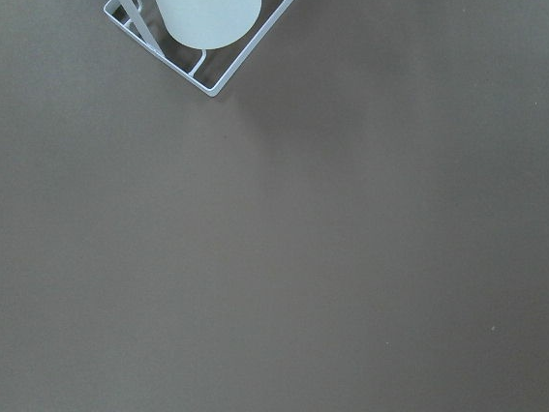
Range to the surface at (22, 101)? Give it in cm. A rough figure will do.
42cm
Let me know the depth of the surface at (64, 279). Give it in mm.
396mm
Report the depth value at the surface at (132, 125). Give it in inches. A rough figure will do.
16in
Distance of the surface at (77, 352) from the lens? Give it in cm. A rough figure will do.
39cm
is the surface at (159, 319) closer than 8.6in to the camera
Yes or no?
No
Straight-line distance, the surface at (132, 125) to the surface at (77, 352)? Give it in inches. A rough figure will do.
8in
